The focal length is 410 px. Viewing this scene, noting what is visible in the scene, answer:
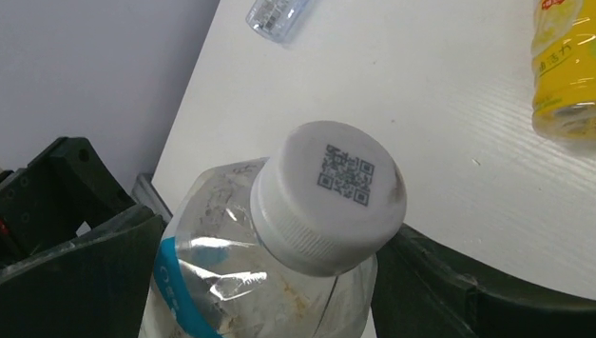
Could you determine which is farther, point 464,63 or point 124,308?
point 464,63

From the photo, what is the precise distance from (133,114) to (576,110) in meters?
0.66

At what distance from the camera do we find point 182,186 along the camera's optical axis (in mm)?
670

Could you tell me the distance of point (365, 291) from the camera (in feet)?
0.37

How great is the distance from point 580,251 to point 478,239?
6.6 cm

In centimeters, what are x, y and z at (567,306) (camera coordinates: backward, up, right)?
(-6.4, -2.0, 4.0)

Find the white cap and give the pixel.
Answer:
(328, 193)

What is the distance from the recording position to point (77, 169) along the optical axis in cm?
21.4

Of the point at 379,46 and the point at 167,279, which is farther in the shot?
the point at 379,46

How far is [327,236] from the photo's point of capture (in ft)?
0.28

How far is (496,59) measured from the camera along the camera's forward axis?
34.8 cm

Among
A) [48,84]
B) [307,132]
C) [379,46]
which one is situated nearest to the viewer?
[307,132]

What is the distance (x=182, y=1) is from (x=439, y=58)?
1.560 ft

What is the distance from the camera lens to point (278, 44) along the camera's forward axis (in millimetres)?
547

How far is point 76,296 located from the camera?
0.268 feet

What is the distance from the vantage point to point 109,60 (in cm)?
65.1

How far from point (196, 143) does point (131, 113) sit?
0.16 metres

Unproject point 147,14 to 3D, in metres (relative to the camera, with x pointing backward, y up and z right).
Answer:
(-0.653, 0.255, -0.249)
